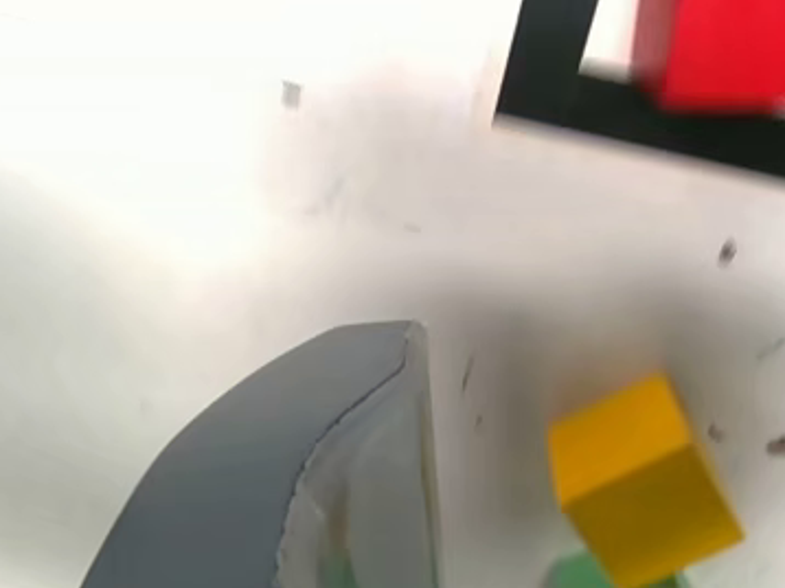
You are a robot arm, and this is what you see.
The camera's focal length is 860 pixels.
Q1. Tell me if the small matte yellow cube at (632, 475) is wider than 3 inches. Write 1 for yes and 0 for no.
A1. 0

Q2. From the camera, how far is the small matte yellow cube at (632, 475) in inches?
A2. 9.2 inches

